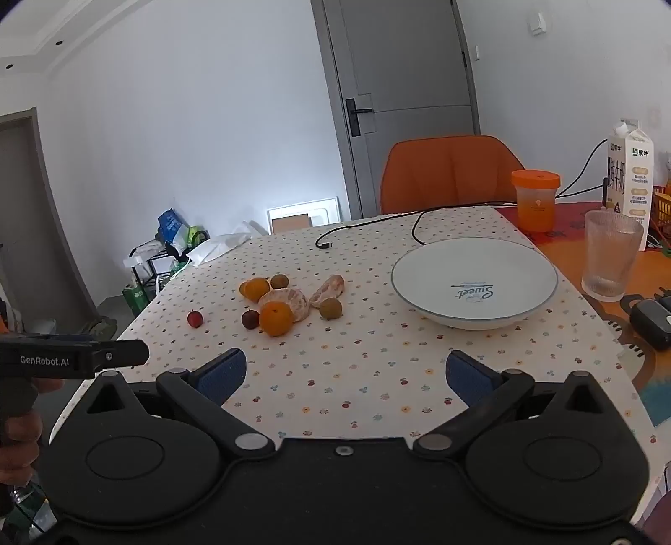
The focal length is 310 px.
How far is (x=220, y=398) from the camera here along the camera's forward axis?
103 millimetres

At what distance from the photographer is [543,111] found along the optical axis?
96.0 centimetres

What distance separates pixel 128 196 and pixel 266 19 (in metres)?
1.620

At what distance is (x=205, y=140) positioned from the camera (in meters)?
1.774

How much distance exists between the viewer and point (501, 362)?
0.269 m

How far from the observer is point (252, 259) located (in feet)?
2.101

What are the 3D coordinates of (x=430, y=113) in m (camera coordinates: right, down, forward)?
(0.520, -0.994, 1.662)

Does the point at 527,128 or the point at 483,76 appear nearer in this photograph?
the point at 527,128

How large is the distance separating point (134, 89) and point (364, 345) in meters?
2.433

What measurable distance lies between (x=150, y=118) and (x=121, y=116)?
11.68 inches

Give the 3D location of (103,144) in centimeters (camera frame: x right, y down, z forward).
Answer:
(-188.1, -103.4, 173.0)

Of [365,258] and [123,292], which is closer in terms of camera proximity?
[365,258]

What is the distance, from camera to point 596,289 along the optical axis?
310 mm

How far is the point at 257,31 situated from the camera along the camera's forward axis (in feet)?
4.752

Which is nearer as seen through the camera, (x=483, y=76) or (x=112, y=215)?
(x=483, y=76)

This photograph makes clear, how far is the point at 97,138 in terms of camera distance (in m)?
1.700

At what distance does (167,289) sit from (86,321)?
2.540 metres

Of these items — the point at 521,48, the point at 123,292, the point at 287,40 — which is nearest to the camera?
the point at 521,48

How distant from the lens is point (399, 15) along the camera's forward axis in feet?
4.518

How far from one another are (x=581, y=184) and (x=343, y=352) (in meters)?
1.096

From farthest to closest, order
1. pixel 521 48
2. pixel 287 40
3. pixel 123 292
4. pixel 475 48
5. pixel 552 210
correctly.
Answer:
pixel 123 292, pixel 287 40, pixel 475 48, pixel 521 48, pixel 552 210

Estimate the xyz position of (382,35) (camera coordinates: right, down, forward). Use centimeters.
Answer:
(22.2, -144.9, 144.9)

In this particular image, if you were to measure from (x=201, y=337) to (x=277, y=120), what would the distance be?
1707 millimetres
